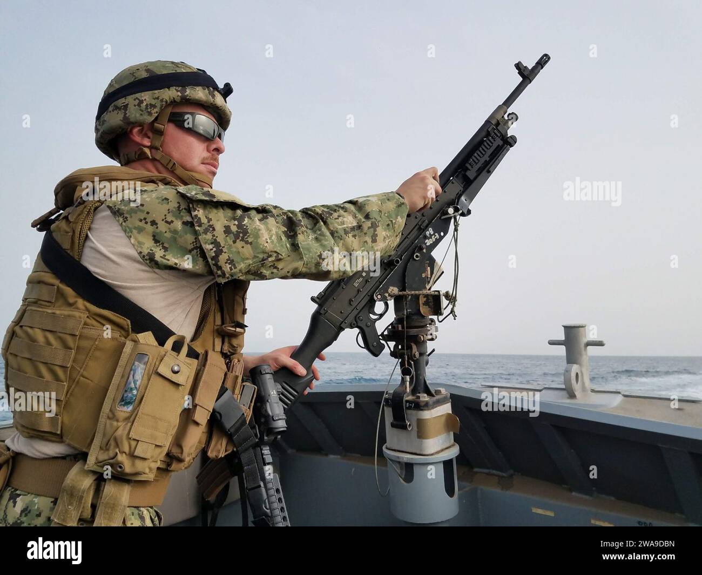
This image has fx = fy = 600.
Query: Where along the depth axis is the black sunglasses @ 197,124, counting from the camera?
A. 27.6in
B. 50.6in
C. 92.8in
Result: B
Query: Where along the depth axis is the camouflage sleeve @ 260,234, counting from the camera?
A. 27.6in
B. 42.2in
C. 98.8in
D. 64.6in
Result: B
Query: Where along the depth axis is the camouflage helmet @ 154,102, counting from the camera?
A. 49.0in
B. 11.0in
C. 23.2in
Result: A
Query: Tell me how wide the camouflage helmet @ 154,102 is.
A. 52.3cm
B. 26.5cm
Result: B
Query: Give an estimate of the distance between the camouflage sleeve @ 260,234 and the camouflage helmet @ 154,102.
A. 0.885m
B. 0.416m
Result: B
